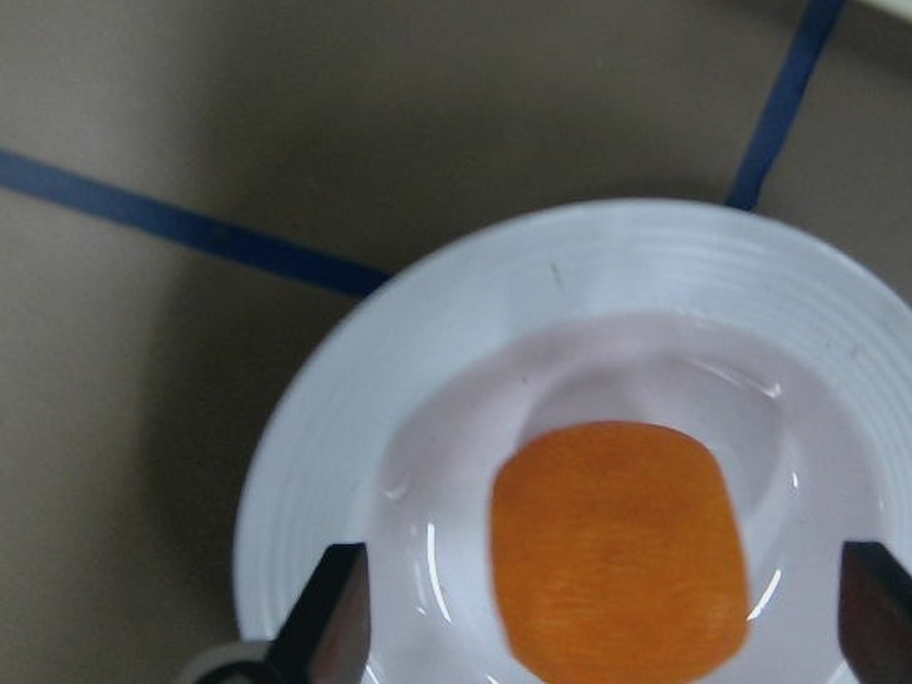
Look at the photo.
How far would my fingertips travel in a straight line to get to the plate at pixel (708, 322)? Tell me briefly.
The plate at pixel (708, 322) sits 8.0 centimetres from the gripper's fingertips.
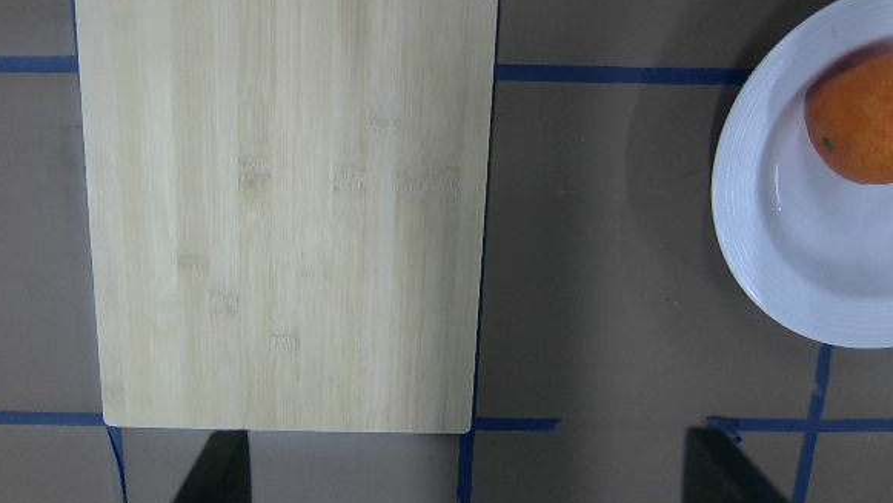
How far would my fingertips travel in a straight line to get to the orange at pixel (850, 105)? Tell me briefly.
The orange at pixel (850, 105) sits 34.2 centimetres from the gripper's fingertips.
